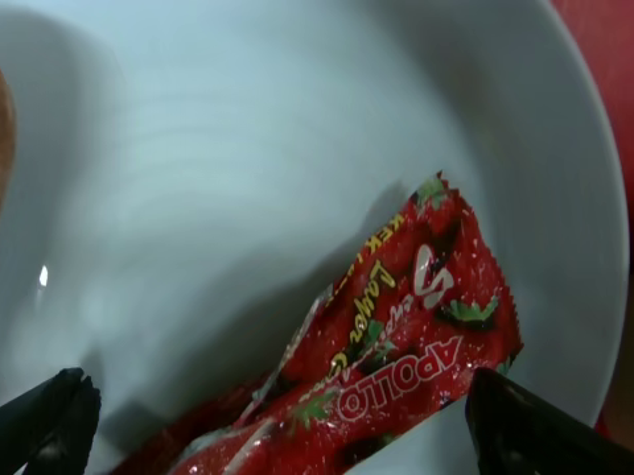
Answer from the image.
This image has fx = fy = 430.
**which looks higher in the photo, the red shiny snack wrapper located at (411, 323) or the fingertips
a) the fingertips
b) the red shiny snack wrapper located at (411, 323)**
b

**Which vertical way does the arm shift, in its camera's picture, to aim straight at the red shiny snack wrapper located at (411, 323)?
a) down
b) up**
b

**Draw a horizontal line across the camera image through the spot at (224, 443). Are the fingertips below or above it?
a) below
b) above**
b

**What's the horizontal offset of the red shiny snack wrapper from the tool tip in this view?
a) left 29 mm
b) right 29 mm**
b

